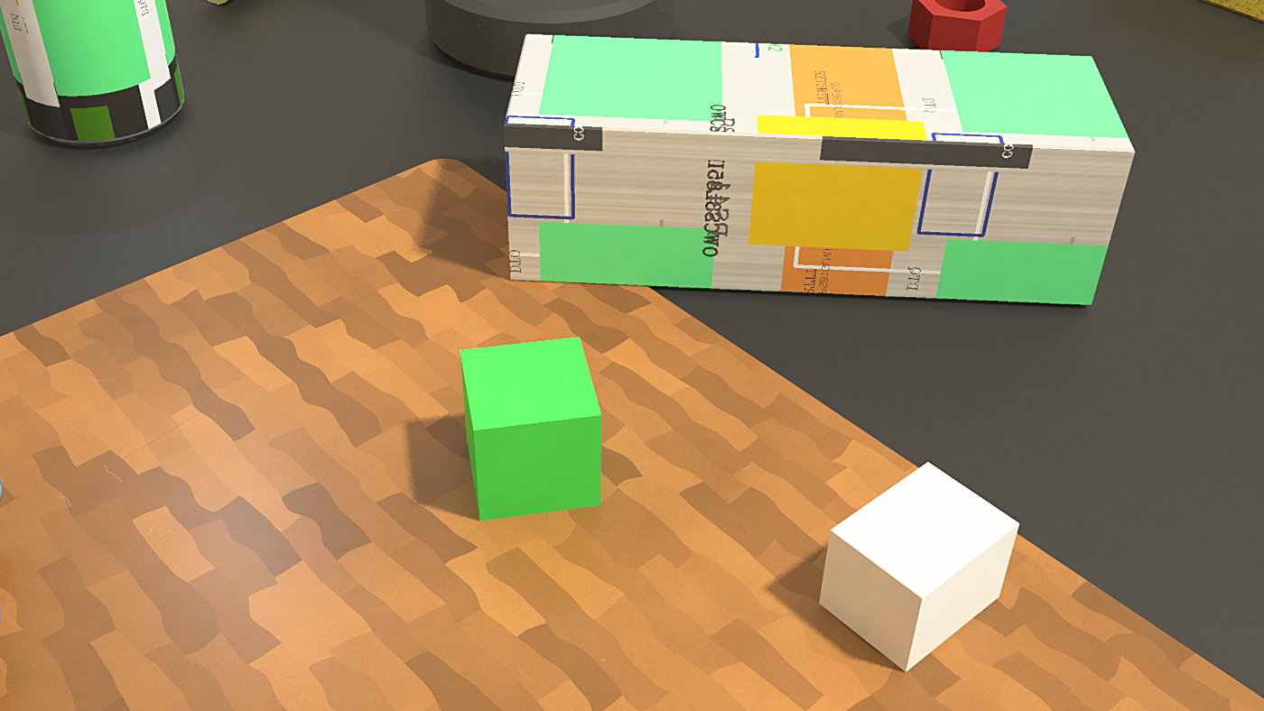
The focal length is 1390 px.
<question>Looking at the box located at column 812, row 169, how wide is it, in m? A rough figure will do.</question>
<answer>0.09 meters</answer>
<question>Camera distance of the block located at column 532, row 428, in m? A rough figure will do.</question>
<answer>0.40 meters</answer>
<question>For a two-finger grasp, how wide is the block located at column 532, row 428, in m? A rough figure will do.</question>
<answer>0.04 meters</answer>
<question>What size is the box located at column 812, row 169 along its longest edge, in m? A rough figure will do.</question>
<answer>0.21 meters</answer>
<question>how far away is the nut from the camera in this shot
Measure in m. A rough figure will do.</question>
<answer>0.66 meters</answer>
